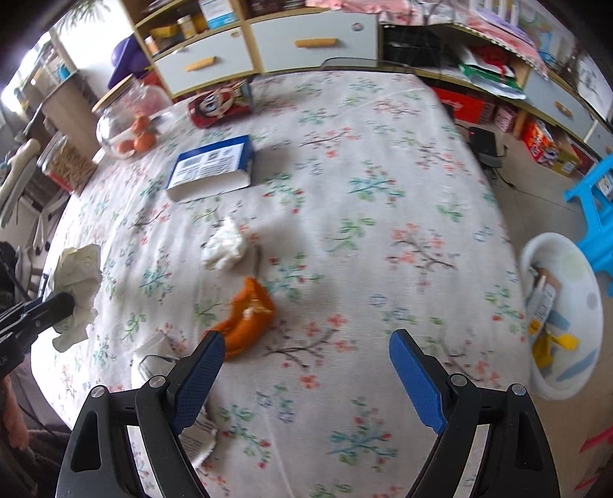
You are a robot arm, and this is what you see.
Operator: Tell me how far into the scene the spot at 397,363 sits, measured from the camera.
Robot: About 0.099m from the camera.
Operator: Compute the depth of the orange peel at 247,318 in camera coordinates.
Robot: About 0.145m from the camera.
Operator: Compare the spot at 358,92 with the white snack wrapper at 153,360: which one is closer to the camera?
Robot: The white snack wrapper at 153,360 is nearer.
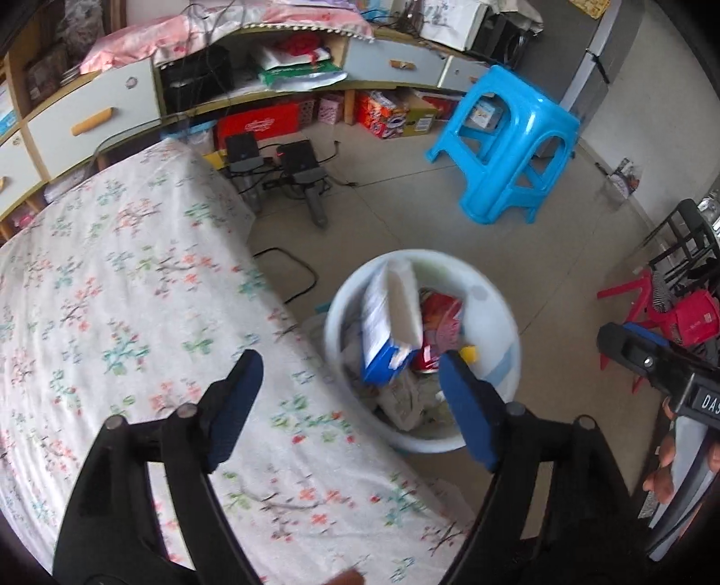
Operator: Tell me how far into the scene the table at 113,293 sits, measured from the camera.
Robot: About 0.174m from the camera.
Operator: Compute the depth of the spot at 304,451 in camera coordinates.
Robot: About 0.151m from the camera.
Operator: Compare the spot at 475,146 with the spot at 299,511: which one is closer to the camera?
Robot: The spot at 299,511 is nearer.
